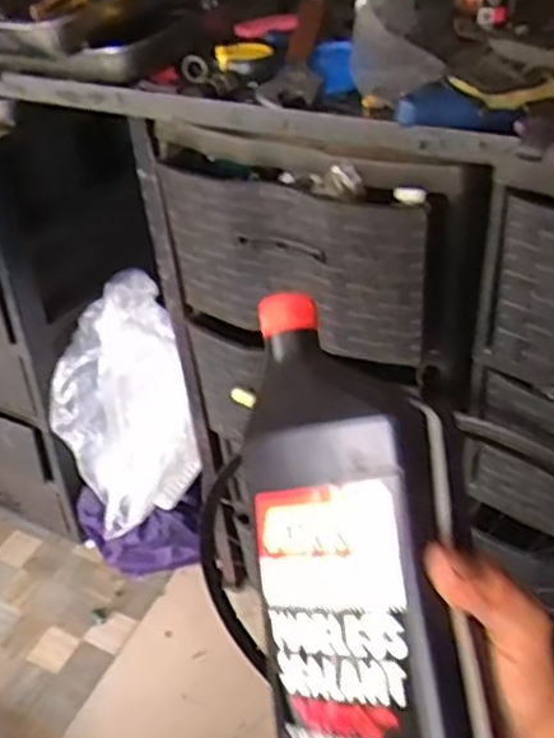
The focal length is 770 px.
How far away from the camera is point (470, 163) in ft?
2.120

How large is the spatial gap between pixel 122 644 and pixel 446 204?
925 mm

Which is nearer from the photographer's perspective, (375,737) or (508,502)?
(375,737)

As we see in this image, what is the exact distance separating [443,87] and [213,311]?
14.93 inches

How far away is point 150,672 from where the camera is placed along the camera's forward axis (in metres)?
1.237

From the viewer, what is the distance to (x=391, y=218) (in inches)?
26.76

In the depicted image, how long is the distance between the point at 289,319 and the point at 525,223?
13.94 inches

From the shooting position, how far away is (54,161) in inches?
45.05

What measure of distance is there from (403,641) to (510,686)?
6.4cm

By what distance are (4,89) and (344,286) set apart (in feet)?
1.409

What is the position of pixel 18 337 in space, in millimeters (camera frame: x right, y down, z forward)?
(-386, -48, 1155)

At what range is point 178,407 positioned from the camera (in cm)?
113.9

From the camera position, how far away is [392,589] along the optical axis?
1.077ft

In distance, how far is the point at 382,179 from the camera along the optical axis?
703 mm

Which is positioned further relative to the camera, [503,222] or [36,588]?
[36,588]

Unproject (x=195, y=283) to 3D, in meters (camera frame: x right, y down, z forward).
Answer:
(-0.094, -0.099, 0.886)

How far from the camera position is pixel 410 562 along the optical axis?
1.074 ft

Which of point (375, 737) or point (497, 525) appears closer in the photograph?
point (375, 737)

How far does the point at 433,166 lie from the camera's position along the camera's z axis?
666 millimetres

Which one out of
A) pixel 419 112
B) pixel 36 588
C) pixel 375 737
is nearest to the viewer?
pixel 375 737

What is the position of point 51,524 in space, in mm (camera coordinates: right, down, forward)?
(-414, 284, 1435)

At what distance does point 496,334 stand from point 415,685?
49.2 cm

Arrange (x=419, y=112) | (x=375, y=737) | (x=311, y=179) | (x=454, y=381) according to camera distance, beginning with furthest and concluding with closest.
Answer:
1. (x=454, y=381)
2. (x=311, y=179)
3. (x=419, y=112)
4. (x=375, y=737)
